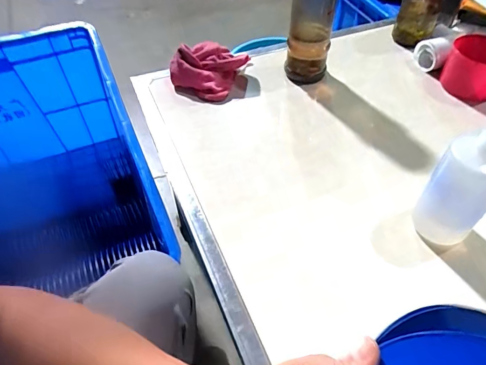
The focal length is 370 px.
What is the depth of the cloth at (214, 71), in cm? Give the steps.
Edges: (173, 55), (233, 83)
Actual size ≈ 12.2 cm
Size in the image = √((233 − 173)² + (83 − 55)²) = 66 px
Distance from the camera = focal length × actual size ÷ size in the image = 370 × 12.2 ÷ 66 = 68.4 cm
